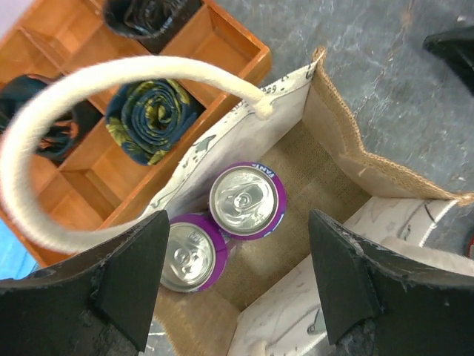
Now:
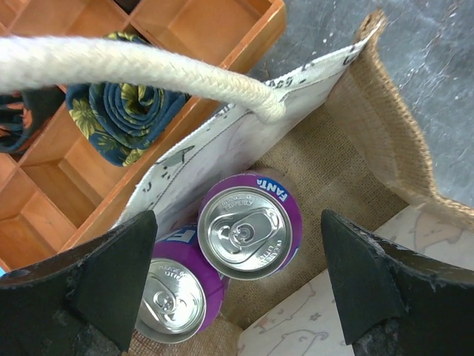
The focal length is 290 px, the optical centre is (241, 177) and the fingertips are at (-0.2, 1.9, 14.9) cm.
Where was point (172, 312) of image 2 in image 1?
[188, 265]
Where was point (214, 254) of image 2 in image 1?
[221, 218]
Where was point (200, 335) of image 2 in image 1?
[207, 298]
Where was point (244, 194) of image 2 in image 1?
[244, 172]
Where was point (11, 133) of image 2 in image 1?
[54, 145]
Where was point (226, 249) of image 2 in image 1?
[230, 214]
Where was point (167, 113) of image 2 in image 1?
[182, 126]
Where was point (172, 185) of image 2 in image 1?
[197, 169]
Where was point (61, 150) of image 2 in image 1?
[91, 161]
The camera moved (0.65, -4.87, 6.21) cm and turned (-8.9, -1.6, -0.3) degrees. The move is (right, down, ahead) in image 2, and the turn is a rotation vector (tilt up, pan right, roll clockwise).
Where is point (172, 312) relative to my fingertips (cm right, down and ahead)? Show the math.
Same point in image 1: (188, 265)
Lens distortion: small
With the camera's turn undone = (188, 265) rotated by (8.9, 1.6, 0.3) degrees = (198, 217)
Disparity in y = 217 − 312 = -95 px
Pixels from centre = 217 − 177 = 40 px
Depth = (focal length × move down − pixels from centre × move ahead) ÷ disparity = (290 × (-4.87) − 40 × 6.21) ÷ (-95) = (-1412.3 − 248.4) ÷ (-95) = -1660.7 ÷ (-95) = 17.5 cm
Right of the camera = (x − centre x) × depth ÷ focal length = (172 − 241) × 17.5 ÷ 290 = -4.2 cm
Down from the camera = (y − centre y) × depth ÷ focal length = (312 − 177) × 17.5 ÷ 290 = 8.1 cm
From the fingertips = (right, down, depth) − fingertips = (-4.2, 8.1, 17.5) − (-0.2, 1.9, 14.9) = (-4.0, 6.2, 2.6) cm
If I closed now, would that point be between the fingertips? no
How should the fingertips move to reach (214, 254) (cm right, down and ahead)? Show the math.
Same point in image 1: (221, 218)
Lens distortion: small
With the camera's turn undone = (221, 218) rotated by (8.9, 1.6, 0.3) degrees = (229, 173)
Disparity in y = 173 − 254 = -81 px
Pixels from centre = 173 − 177 = -4 px
Depth = (focal length × move down − pixels from centre × move ahead) ÷ disparity = (290 × (-4.87) − (-4) × 6.21) ÷ (-81) = (-1412.3 − (-24.84)) ÷ (-81) = -1387.46 ÷ (-81) = 17.1 cm
Right of the camera = (x − centre x) × depth ÷ focal length = (214 − 241) × 17.1 ÷ 290 = -1.6 cm
Down from the camera = (y − centre y) × depth ÷ focal length = (254 − 177) × 17.1 ÷ 290 = 4.5 cm
From the fingertips = (right, down, depth) − fingertips = (-1.6, 4.5, 17.1) − (-0.2, 1.9, 14.9) = (-1.4, 2.6, 2.2) cm
If I closed now, would that point be between the fingertips? no
